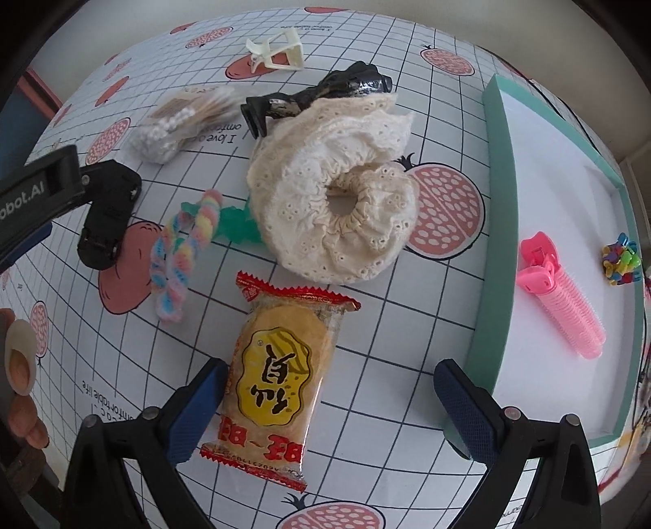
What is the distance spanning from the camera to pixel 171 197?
0.439 ft

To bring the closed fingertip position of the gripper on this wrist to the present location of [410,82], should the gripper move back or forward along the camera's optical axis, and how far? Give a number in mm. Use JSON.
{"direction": "forward", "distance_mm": 24}

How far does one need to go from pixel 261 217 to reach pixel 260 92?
0.462 feet

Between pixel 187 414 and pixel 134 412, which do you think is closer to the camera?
pixel 187 414

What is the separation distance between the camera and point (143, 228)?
0.13 metres

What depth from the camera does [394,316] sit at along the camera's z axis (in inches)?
4.79

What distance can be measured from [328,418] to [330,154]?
122mm

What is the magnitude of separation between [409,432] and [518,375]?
0.08 m

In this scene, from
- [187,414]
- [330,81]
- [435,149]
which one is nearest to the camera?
[187,414]

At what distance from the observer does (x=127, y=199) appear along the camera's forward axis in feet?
0.41

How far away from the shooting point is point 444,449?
4.28 inches

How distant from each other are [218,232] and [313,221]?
0.157ft

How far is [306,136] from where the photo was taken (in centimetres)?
8.6

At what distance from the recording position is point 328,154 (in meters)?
0.09

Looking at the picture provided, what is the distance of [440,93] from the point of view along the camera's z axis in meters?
0.15

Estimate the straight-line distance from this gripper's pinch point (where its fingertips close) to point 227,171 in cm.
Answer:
12.8

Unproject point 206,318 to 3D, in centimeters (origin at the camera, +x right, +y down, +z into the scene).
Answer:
(-6.6, 1.7, 12.1)

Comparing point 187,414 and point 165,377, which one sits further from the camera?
point 165,377

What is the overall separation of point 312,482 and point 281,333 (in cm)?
8.9

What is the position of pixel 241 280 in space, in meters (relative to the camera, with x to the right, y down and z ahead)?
(-0.040, -0.003, 0.110)

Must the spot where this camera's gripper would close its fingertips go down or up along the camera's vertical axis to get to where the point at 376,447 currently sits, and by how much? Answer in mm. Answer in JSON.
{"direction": "down", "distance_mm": 47}

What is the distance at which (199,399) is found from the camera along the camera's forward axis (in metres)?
0.08

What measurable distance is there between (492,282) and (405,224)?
0.193 ft

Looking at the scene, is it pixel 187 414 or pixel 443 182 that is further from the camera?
pixel 443 182

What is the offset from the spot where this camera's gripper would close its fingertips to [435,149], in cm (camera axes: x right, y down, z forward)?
(6.9, -12.9, 1.0)

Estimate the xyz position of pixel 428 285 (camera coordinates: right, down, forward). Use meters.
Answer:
(0.051, -0.001, 0.124)

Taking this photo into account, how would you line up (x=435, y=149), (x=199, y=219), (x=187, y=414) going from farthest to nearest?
(x=435, y=149) > (x=199, y=219) > (x=187, y=414)
